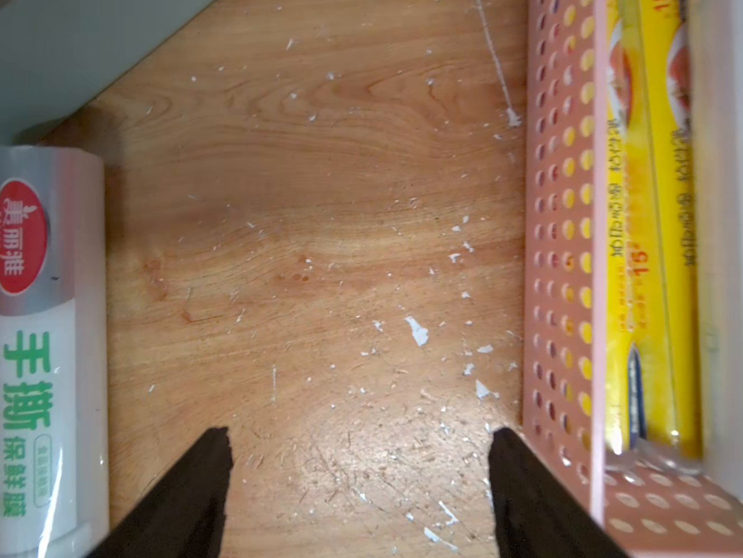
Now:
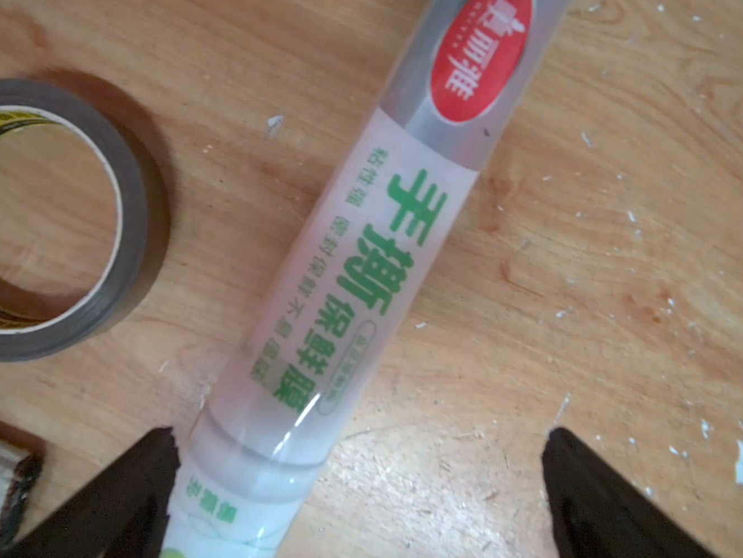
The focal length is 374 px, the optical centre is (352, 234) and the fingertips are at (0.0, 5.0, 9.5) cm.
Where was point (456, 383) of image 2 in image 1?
[195, 408]
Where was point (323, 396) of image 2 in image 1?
[35, 497]
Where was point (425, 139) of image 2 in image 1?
[9, 313]
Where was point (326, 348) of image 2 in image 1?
[18, 469]
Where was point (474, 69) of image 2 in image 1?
[16, 253]
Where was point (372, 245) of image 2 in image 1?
[12, 394]
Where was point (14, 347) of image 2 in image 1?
out of view
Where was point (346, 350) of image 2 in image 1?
[34, 461]
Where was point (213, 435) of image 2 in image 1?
out of view
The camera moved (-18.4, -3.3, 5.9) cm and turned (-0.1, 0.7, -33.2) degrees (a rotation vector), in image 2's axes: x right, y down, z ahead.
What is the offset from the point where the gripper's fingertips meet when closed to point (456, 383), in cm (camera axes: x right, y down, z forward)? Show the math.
Same point in image 1: (195, 408)
Lens distortion: small
With the camera's turn undone = (195, 408) rotated by (0.1, -0.7, 33.2) degrees = (120, 292)
Disparity in x = 120 − 456 = -336 px
Pixels from centre = 120 − 352 = -232 px
Depth = (focal length × move right − pixels from centre × move ahead) / disparity = (374 × (-18.4) − (-232) × 5.9) / (-336) = (-6881.6 − (-1368.8)) / (-336) = -5512.8 / (-336) = 16.4 cm
Right of the camera ≈ 4.5 cm
Down from the camera ≈ 6.1 cm
Offset = (right, down, depth) − fingertips = (4.5, 6.1, 16.4) − (0.0, 5.0, 9.5) = (4.5, 1.1, 6.9) cm
Between the fingers? no
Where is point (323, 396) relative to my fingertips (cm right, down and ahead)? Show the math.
Same point in image 1: (35, 497)
Lens distortion: small
With the camera's turn undone = (35, 497) rotated by (0.1, -0.7, 33.2) degrees = (-66, 279)
Disparity in x = -66 − 323 = -389 px
Pixels from centre = -66 − 352 = -418 px
Depth = (focal length × move right − pixels from centre × move ahead) / disparity = (374 × (-18.4) − (-418) × 5.9) / (-389) = (-6881.6 − (-2466.2)) / (-389) = -4415.4 / (-389) = 11.4 cm
Right of the camera ≈ -0.9 cm
Down from the camera ≈ 4.6 cm
Offset = (right, down, depth) − fingertips = (-0.9, 4.6, 11.4) − (0.0, 5.0, 9.5) = (-0.9, -0.4, 1.9) cm
Between the fingers? no
